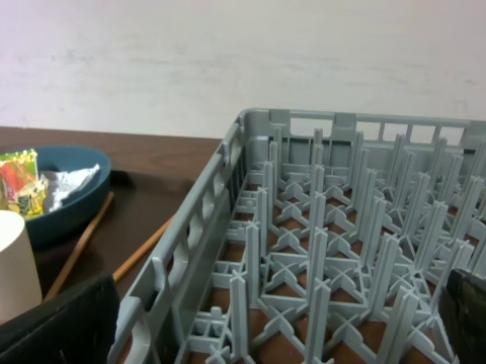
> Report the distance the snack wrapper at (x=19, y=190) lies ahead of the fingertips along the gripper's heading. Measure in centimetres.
28.4 centimetres.
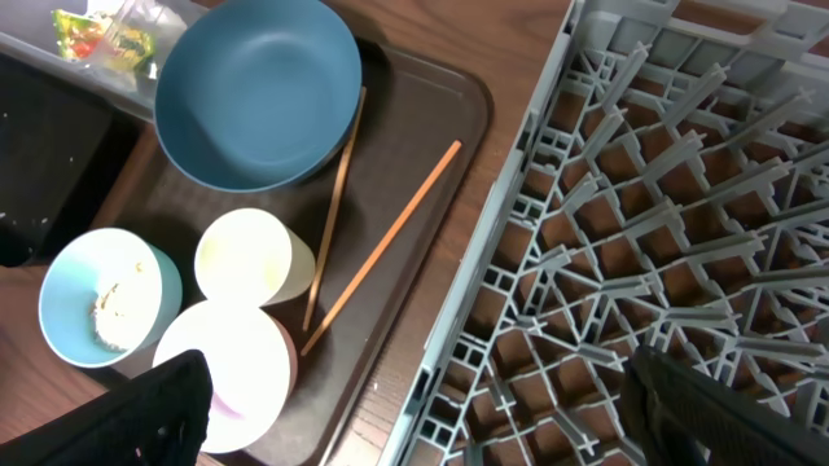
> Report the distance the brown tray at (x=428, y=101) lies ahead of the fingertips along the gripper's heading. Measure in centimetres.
35.6 centimetres.
